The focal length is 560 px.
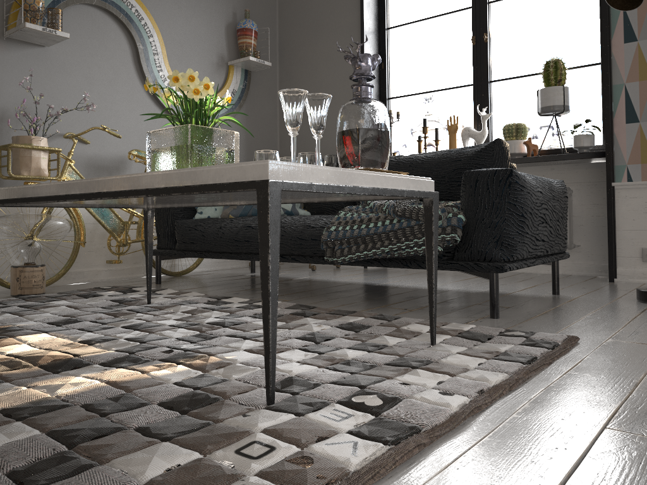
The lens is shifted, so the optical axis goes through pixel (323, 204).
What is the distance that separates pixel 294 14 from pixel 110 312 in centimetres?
356

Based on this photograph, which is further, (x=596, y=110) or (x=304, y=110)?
(x=596, y=110)

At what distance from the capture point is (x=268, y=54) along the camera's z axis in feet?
16.6

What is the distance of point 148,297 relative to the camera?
2528 millimetres

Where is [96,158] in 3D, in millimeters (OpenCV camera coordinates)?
(-1510, -303, 3717)

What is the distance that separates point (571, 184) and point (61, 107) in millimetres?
3396

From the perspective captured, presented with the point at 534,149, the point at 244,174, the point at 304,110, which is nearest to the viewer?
the point at 244,174

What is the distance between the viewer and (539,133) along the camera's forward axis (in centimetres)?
3392

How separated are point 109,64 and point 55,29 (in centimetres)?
57

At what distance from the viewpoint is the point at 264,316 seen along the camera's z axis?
111 cm

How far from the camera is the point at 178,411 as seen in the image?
1.08m

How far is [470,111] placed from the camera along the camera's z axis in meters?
36.7

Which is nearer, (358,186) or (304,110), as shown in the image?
(358,186)

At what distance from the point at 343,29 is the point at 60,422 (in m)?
4.17

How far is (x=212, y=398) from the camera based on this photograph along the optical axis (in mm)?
1142

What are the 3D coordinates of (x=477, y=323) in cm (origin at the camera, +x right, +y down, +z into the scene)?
(57, 44, 208)

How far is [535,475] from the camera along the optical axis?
829mm

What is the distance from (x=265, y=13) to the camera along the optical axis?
198 inches

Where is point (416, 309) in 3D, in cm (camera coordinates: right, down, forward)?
(40, 45, 241)

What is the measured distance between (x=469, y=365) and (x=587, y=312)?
1.13m

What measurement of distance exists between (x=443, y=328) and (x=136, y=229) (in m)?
2.50

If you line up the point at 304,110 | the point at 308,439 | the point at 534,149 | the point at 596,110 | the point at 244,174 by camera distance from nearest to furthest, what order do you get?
the point at 308,439 → the point at 244,174 → the point at 534,149 → the point at 304,110 → the point at 596,110
